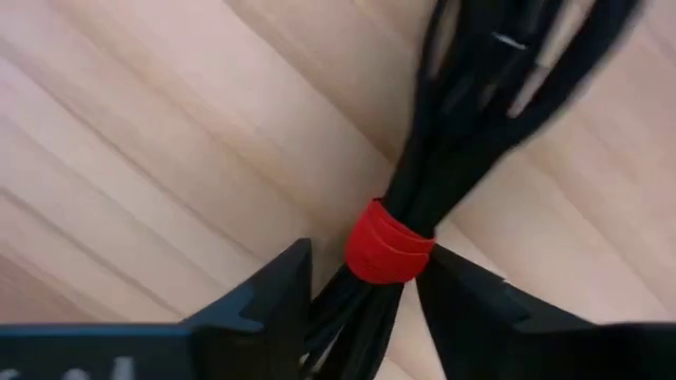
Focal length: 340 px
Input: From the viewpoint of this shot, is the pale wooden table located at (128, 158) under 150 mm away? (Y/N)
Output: Y
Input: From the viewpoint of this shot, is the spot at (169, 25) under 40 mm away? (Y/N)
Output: N
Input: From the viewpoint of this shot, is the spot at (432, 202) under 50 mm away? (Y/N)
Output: N
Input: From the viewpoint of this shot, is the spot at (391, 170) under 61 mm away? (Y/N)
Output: N
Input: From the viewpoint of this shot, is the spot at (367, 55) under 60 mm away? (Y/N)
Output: N
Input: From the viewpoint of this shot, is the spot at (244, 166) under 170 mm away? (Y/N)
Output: Y
